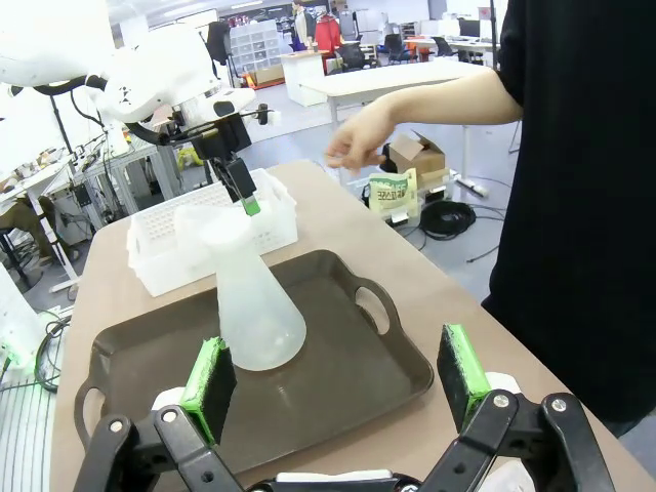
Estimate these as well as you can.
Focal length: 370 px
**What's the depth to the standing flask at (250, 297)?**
36.8 cm

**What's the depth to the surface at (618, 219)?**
28.7 cm

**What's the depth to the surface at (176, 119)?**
51.2 cm

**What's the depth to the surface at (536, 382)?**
34.1 cm

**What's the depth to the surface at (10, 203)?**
194.3 cm

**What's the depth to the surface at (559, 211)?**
36.3 cm

